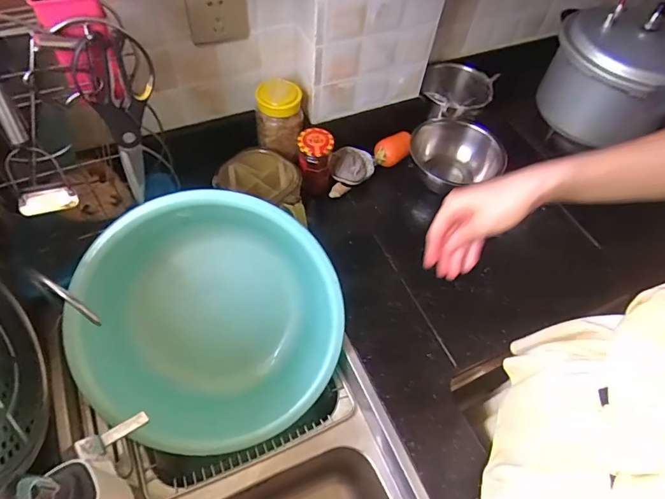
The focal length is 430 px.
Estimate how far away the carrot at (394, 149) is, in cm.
88.8
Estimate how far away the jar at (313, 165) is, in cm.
82.3
